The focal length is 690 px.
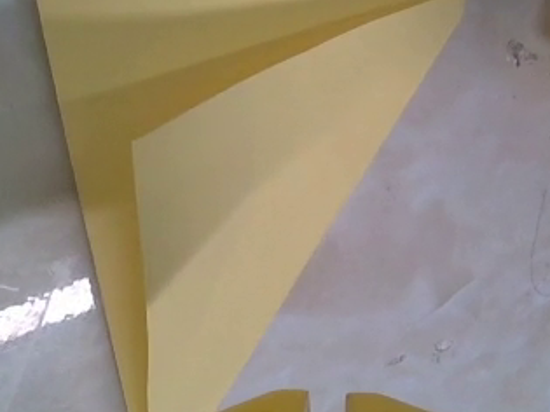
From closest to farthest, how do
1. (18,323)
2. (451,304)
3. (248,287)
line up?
1. (18,323)
2. (248,287)
3. (451,304)

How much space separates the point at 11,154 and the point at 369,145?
0.075 m

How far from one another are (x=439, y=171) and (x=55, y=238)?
9.1cm

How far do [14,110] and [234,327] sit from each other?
6.5 cm

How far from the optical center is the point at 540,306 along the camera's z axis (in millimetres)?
206

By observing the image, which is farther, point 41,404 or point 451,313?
point 451,313

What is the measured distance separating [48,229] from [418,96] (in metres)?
0.085

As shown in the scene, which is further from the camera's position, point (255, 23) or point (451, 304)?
point (451, 304)

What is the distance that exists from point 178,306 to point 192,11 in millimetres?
59

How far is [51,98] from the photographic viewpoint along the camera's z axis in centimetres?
11.8

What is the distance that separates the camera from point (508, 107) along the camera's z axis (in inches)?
6.82

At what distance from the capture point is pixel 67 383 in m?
0.137

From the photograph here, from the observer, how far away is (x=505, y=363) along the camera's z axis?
0.676 feet

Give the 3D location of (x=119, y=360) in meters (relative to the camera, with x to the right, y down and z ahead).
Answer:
(-0.031, 0.031, 0.140)

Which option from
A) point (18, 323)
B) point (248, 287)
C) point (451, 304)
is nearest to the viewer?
point (18, 323)

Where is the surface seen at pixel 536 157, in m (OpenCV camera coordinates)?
(0.072, -0.013, 0.185)

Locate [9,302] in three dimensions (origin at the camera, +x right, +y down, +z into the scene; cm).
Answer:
(-4.7, 1.7, 12.6)

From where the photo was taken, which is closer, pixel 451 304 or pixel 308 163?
pixel 308 163

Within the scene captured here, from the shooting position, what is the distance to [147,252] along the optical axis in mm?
136

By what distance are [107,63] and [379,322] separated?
0.309ft

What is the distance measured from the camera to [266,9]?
13.2 cm

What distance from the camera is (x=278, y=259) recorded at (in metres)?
0.152

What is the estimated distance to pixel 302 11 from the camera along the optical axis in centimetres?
13.6
